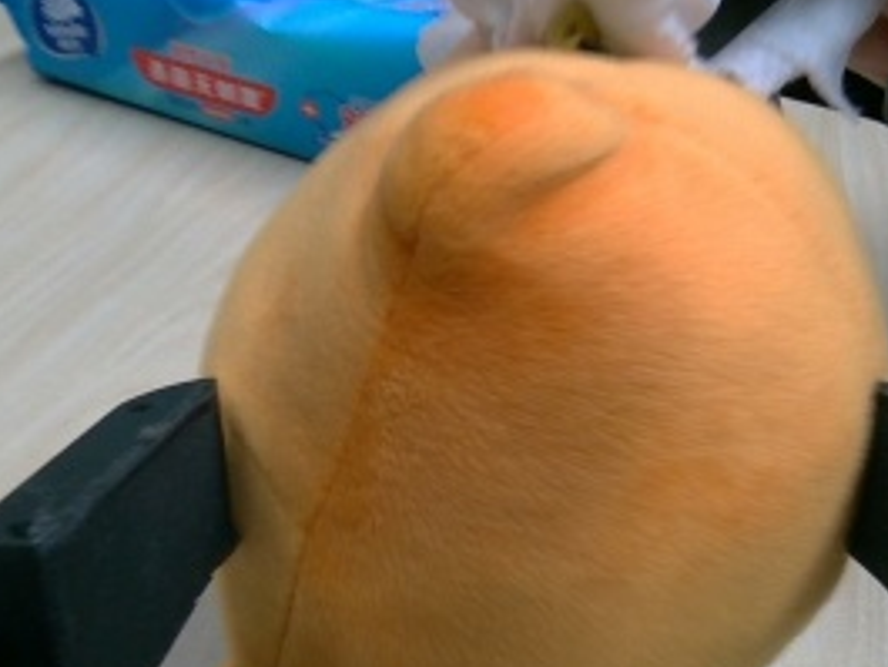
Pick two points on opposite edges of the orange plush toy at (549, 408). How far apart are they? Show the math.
Physical size: about 7.9 cm
Edges: (222, 408), (869, 408)
Size in the image = 869 - 222 = 647 px
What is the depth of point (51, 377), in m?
0.194
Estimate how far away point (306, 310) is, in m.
0.083
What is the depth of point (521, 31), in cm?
10.4
